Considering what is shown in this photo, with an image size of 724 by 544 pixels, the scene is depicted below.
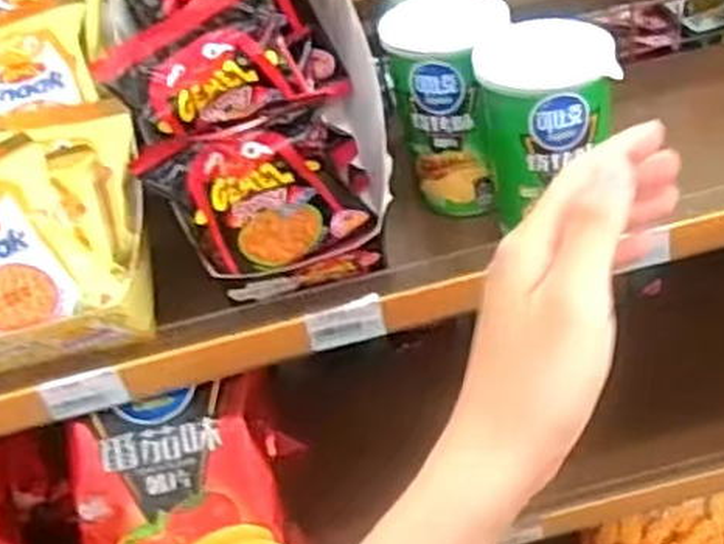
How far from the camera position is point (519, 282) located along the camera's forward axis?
340 millimetres

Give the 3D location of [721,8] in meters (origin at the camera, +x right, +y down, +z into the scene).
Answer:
(0.333, -0.245, 0.821)

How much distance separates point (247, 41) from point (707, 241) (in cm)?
28.1

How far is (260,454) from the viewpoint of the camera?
65.1cm

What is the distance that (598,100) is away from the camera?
0.466m

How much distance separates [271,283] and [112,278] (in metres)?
0.085

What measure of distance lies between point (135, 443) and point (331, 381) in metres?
0.284

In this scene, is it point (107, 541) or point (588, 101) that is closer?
point (588, 101)

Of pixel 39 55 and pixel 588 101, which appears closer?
pixel 588 101

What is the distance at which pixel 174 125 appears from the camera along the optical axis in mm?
515

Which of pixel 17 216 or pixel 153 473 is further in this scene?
pixel 153 473

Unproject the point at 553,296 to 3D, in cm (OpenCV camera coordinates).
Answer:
(7.0, 0.9, 32.8)

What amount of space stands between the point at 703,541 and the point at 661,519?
42 mm

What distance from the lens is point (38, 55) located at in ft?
1.933

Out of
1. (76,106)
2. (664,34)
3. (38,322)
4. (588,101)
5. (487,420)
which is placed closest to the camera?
(487,420)

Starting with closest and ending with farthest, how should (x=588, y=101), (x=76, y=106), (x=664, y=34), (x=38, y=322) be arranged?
(x=588, y=101), (x=38, y=322), (x=76, y=106), (x=664, y=34)

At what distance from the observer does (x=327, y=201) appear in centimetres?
50.4

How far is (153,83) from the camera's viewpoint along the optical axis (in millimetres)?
509

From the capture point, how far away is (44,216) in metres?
0.509

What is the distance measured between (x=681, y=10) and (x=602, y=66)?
430 mm

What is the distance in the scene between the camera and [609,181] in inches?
13.53

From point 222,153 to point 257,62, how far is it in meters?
0.060

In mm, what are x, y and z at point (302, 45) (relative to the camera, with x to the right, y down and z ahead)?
(-33, -130, 543)
